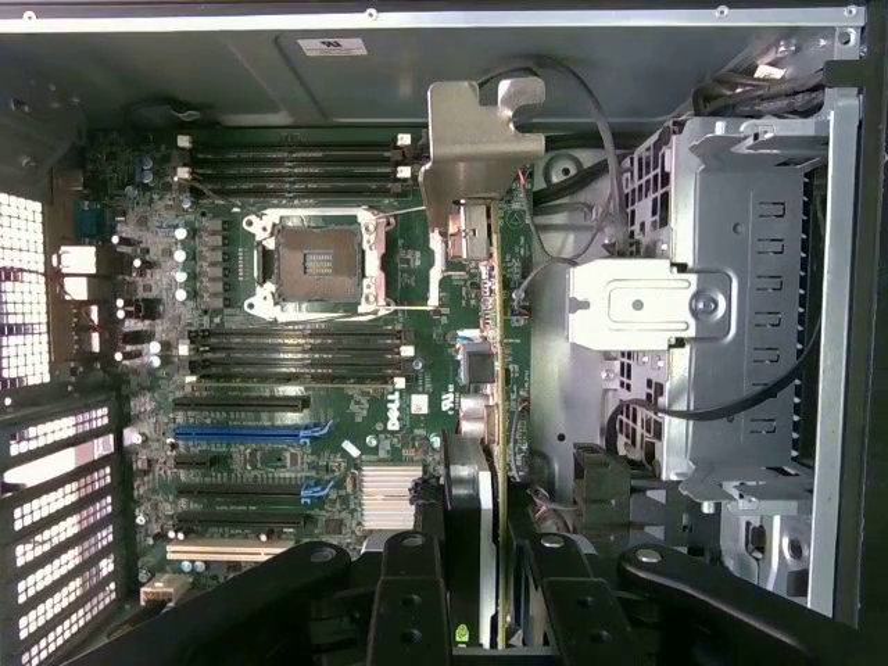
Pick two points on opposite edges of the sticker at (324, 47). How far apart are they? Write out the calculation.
True span: about 3.1 cm
Edge pixels: (301, 47), (365, 47)
Span in pixels = 365 - 301 = 64 px
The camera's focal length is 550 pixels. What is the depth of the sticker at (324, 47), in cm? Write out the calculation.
Distance = focal length * true span / span in pixels = 550 * 3.1 / 64 = 26.6 cm
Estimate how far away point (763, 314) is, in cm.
28.7
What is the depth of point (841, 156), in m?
0.216
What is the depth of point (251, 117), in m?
0.357
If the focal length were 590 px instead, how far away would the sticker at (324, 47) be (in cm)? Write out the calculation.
Distance = focal length * true span / span in pixels = 590 * 3.1 / 64 = 28.6 cm
